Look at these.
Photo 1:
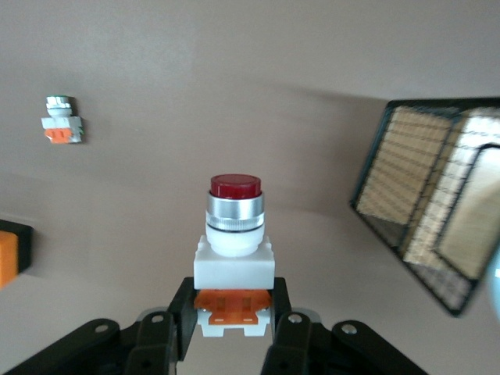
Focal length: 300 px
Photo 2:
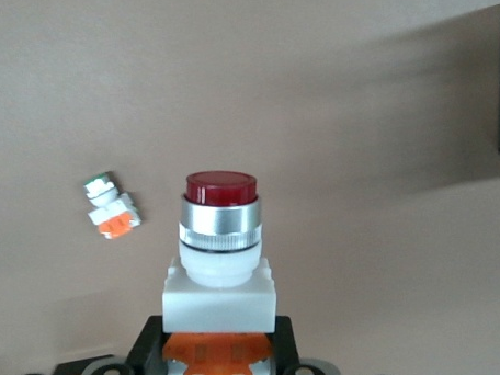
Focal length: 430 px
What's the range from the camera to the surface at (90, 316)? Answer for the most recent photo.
The surface at (90, 316) sits about 47.9 cm away.
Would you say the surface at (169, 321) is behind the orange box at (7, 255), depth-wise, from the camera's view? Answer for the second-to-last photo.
No.
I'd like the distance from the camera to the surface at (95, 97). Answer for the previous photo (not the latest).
Roughly 41.8 cm from the viewpoint.
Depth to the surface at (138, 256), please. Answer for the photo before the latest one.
Looks like 48.4 cm.
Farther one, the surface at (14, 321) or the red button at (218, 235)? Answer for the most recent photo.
The surface at (14, 321) lies farther out.
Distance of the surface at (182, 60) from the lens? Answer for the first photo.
It's roughly 40.1 cm from the lens.
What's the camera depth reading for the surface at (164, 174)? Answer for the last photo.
44.6 cm from the camera.
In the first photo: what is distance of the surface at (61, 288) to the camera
Approximately 50.5 cm.
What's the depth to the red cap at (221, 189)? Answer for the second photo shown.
About 13.8 cm.
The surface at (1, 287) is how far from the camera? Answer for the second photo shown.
The camera is 46.2 cm from the surface at (1, 287).
